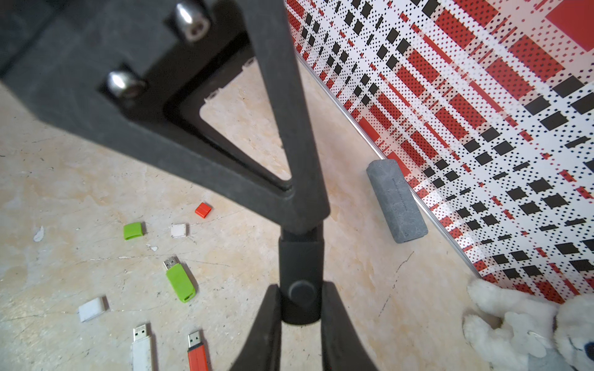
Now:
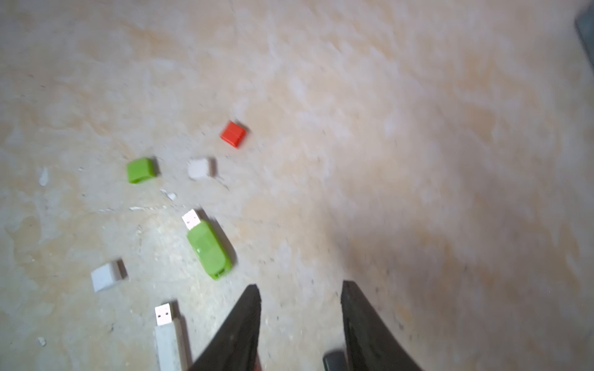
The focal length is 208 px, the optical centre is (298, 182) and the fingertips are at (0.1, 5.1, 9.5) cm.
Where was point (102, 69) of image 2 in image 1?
[109, 161]
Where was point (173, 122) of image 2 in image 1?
[160, 200]
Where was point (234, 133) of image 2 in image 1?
[205, 209]
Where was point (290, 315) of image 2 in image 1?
[232, 322]
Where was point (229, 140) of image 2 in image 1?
[201, 213]
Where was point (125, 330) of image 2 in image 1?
[100, 352]
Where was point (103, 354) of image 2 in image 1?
out of view
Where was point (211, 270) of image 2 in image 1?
[182, 296]
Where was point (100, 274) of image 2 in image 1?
[87, 307]
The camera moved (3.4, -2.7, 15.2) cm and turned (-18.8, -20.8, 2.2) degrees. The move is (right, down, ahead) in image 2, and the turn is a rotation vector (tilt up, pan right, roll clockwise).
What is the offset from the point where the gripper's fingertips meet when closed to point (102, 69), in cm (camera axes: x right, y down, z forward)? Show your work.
In image 1: (109, 161)
Lens distortion: small
Corrected for the turn = (109, 161) rotated by (18.8, 20.8, -2.2) degrees = (206, 105)
Shift in x = 206 - 102 = 104 px
Pixels from centre = 206 - 298 = -92 px
Depth = (focal length * move right - pixels from centre * move ahead) / shift = (208 * 3.4 - (-92) * 15.2) / 104 = (707.2 - (-1398.4)) / 104 = 2105.6 / 104 = 20.2 cm
Right of the camera ≈ -19.2 cm
Down from the camera ≈ -10.3 cm
From the fingertips = (right, down, depth) - fingertips = (-19.2, -10.3, 20.2) - (0.1, 5.1, 9.5) = (-19.3, -15.4, 10.7) cm
Between the fingers? no
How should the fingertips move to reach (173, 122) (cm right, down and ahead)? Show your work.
In image 1: (160, 200)
Lens distortion: small
Corrected for the turn = (160, 200) rotated by (18.8, 20.8, -2.2) degrees = (249, 136)
Shift in x = 249 - 173 = 76 px
Pixels from centre = 249 - 298 = -49 px
Depth = (focal length * move right - pixels from centre * move ahead) / shift = (208 * 3.4 - (-49) * 15.2) / 76 = (707.2 - (-744.8)) / 76 = 1452 / 76 = 19.1 cm
Right of the camera ≈ -11.6 cm
Down from the camera ≈ -5.1 cm
From the fingertips = (right, down, depth) - fingertips = (-11.6, -5.1, 19.1) - (0.1, 5.1, 9.5) = (-11.7, -10.2, 9.6) cm
Between the fingers? no
